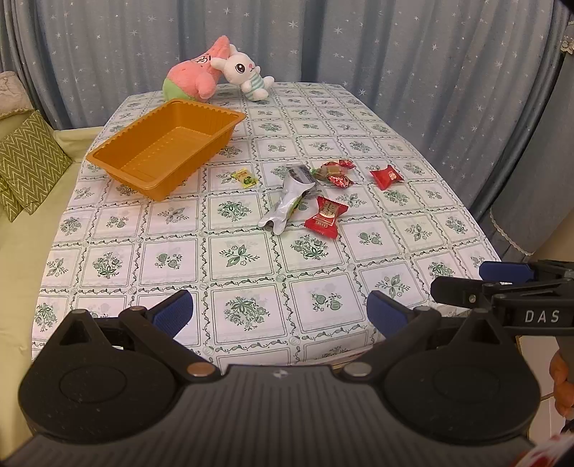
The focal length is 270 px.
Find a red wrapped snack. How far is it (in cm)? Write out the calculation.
Pixel: (326, 217)
Edge pixels: (319, 234), (331, 200)
Size in pixels = sqrt((331 - 319)**2 + (234 - 200)**2) = 36 px
Actual size ~ 5.6 cm
Depth = focal length * actual size / size in pixels = 270 * 5.6 / 36 = 42.0 cm
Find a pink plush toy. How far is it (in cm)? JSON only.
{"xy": [190, 81], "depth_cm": 58.3}
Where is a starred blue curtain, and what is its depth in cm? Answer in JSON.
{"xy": [394, 54], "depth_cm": 81.3}
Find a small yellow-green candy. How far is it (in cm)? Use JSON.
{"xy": [245, 178], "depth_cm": 46.3}
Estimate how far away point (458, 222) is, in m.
0.443
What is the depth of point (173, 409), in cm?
4.4
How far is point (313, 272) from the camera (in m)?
0.359
